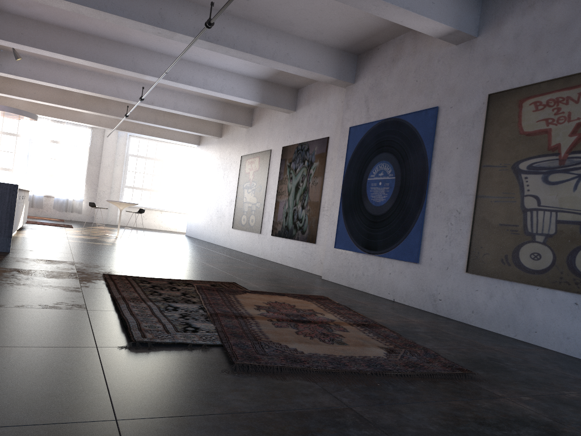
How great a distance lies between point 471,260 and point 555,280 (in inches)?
43.8

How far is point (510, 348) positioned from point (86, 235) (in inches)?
418

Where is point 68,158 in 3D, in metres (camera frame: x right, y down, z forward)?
(-9.49, -2.76, 19.58)

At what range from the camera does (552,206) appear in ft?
16.3

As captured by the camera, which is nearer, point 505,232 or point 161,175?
point 505,232

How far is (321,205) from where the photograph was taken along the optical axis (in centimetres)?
981

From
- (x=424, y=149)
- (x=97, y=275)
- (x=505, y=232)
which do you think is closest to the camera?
(x=505, y=232)

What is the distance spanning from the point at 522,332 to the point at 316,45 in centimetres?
567

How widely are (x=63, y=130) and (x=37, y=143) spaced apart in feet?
3.56

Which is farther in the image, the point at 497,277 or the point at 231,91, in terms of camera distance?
the point at 231,91

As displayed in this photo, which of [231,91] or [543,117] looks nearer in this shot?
[543,117]

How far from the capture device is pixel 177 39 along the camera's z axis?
7.66 meters

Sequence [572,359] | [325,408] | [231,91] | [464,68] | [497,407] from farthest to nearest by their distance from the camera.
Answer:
[231,91]
[464,68]
[572,359]
[497,407]
[325,408]

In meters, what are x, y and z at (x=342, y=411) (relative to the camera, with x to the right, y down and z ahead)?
(0.15, 0.89, 2.45)

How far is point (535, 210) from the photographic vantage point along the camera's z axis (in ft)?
16.9

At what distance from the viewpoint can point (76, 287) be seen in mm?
4945

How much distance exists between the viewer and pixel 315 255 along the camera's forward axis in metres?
9.82

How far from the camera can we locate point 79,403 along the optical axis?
7.05 ft

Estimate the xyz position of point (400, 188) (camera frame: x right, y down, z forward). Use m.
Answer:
(1.28, -0.58, 7.22)

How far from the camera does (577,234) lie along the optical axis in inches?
186

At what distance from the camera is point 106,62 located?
9.60 metres

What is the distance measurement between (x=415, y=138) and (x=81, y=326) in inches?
200

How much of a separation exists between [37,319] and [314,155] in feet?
24.4
